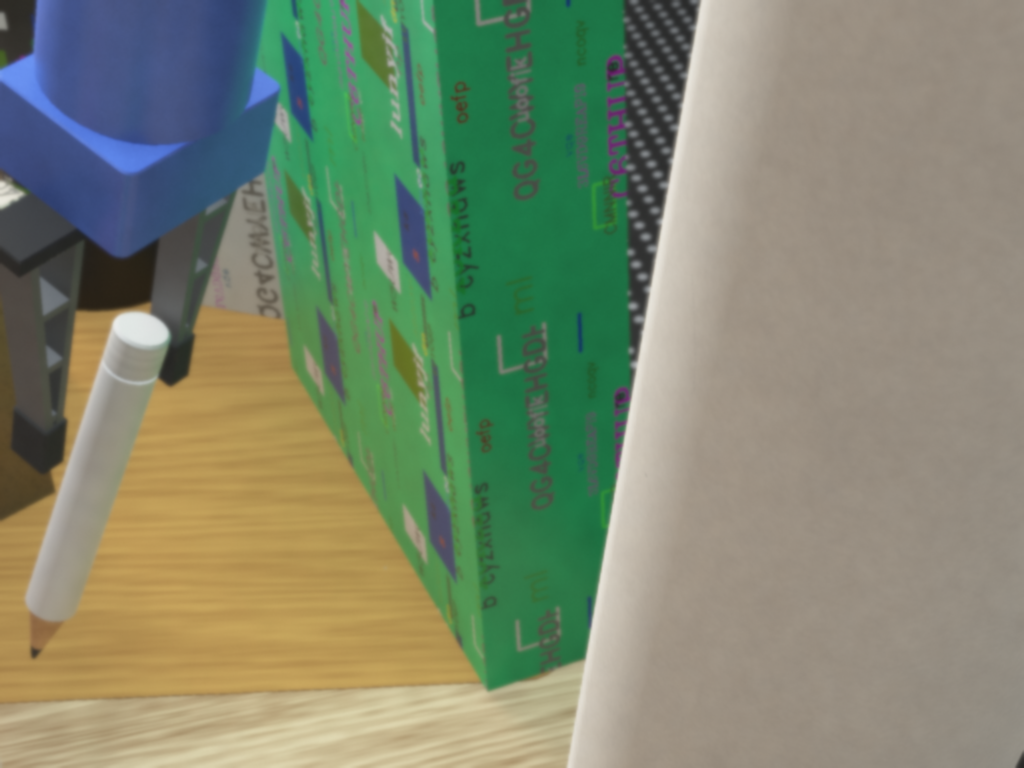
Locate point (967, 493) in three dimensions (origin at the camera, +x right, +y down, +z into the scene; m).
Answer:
(0.040, 0.010, 0.169)

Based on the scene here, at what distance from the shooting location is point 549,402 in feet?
2.010

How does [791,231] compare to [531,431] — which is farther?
[531,431]

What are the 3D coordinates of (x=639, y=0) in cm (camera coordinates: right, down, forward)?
(19.1, -57.5, 290.7)

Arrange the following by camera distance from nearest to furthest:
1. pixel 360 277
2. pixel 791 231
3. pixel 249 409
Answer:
pixel 791 231
pixel 360 277
pixel 249 409

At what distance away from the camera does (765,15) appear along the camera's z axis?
0.150 metres

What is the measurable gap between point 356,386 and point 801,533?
560mm

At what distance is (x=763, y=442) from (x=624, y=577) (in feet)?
0.136

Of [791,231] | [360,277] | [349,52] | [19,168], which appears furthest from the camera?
[360,277]

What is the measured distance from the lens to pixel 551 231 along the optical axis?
578mm

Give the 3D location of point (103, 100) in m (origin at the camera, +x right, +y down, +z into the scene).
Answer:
(-0.101, -0.070, 0.481)

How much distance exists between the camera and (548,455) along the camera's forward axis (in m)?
0.624

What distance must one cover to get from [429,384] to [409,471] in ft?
0.217

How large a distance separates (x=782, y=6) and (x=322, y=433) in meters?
0.661

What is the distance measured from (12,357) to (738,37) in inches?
16.93

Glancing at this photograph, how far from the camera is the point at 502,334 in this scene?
59.1 cm

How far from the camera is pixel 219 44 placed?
1.560ft

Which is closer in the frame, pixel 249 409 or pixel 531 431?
pixel 531 431

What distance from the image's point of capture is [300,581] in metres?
0.725

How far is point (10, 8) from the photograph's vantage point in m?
0.799

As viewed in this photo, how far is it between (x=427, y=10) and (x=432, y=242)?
82mm

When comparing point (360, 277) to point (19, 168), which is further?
point (360, 277)

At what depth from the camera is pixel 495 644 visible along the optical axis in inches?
25.99
